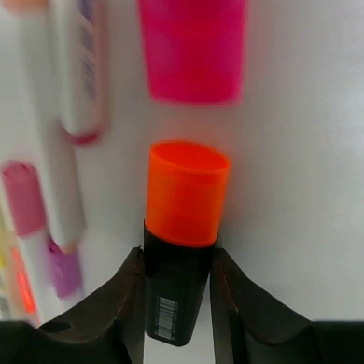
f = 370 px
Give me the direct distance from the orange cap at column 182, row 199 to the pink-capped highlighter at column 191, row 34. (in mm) 49
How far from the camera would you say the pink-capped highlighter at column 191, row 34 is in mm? 90
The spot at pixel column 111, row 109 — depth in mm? 120
